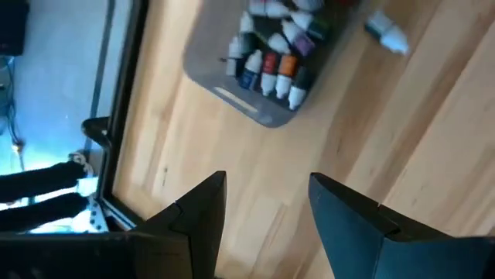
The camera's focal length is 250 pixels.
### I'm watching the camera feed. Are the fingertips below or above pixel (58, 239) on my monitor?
Above

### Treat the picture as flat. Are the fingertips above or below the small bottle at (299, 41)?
Below

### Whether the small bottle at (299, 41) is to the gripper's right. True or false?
True

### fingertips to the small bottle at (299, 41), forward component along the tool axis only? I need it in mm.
196 mm

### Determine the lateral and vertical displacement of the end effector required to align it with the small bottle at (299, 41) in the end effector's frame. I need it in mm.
Right by 44 mm; up by 65 mm

